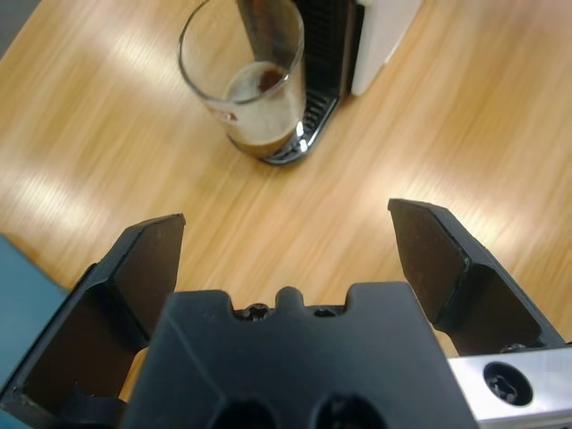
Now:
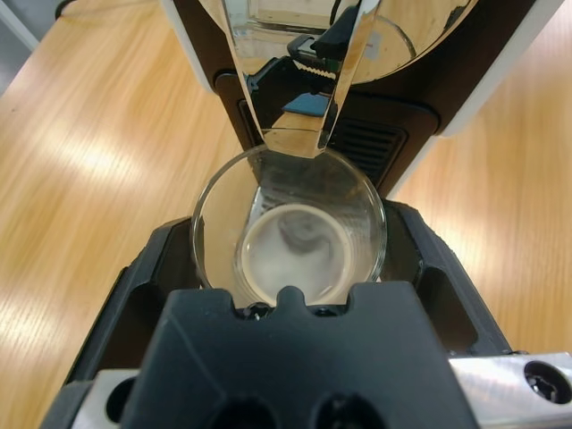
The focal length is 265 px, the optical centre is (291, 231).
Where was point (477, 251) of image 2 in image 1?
[419, 152]
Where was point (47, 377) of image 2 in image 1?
[83, 177]
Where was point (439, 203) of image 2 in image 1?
[403, 107]
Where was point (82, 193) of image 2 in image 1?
[124, 49]
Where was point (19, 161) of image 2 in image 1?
[80, 17]
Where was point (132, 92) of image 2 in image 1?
out of view
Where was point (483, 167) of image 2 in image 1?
[455, 84]
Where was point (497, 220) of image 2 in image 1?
[447, 130]
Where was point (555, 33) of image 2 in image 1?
out of view
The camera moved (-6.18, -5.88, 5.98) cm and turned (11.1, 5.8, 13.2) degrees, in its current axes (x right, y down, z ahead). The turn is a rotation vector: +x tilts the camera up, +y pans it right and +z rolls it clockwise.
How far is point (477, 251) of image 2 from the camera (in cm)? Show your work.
In image 1: (419, 152)
Lens distortion: small
Corrected for the turn = (419, 152) rotated by (-11.1, -5.8, -13.2) degrees = (369, 185)
Disparity in x = 369 - 477 = -108 px
Pixels from centre = 369 - 291 = 78 px
Depth = (focal length · move right - pixels from centre · move ahead) / disparity = (265 · (-6.18) - 78 · 5.98) / (-108) = (-1637.7 - 466.44) / (-108) = -2104.14 / (-108) = 19.5 cm
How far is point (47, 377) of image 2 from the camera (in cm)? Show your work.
In image 1: (83, 177)
Lens distortion: too large to triangulate
Depth ≈ 18.9 cm
